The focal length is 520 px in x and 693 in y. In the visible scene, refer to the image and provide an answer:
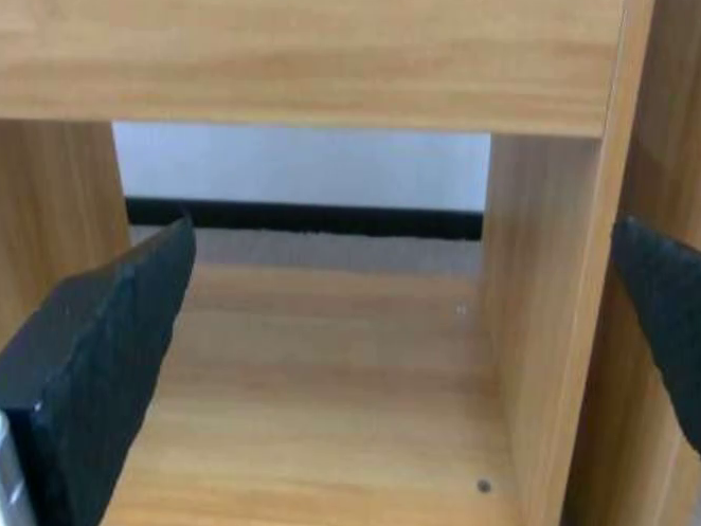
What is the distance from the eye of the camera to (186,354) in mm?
690

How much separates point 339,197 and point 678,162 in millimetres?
763

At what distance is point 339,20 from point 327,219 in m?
0.808

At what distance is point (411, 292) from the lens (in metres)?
0.782

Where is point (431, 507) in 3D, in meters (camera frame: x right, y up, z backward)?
(0.081, -0.184, -0.522)

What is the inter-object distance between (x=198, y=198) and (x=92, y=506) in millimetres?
1085

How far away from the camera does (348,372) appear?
0.663 meters

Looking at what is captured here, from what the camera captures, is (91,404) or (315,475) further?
(315,475)

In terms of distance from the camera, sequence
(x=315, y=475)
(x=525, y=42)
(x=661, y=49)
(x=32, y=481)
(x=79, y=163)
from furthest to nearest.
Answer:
(x=79, y=163) → (x=315, y=475) → (x=661, y=49) → (x=525, y=42) → (x=32, y=481)

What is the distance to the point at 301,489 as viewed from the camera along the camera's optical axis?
53.8 centimetres

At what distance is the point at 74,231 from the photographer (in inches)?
26.50

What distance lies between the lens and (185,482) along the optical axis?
21.52 inches

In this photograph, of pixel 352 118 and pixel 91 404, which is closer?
pixel 91 404

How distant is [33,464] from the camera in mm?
71

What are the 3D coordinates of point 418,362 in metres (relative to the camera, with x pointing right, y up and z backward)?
(0.089, -0.097, -0.675)

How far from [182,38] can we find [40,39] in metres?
0.092

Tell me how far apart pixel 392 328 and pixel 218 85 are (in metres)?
0.449

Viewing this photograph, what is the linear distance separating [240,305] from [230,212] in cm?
39.2

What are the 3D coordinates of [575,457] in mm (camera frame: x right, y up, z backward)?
(255, -166, -582)

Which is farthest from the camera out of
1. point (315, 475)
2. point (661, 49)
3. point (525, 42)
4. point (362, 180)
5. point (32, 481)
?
point (362, 180)

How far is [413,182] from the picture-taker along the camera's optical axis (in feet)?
3.488

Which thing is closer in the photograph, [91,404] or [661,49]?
[91,404]

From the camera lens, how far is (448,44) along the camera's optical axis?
11.87 inches
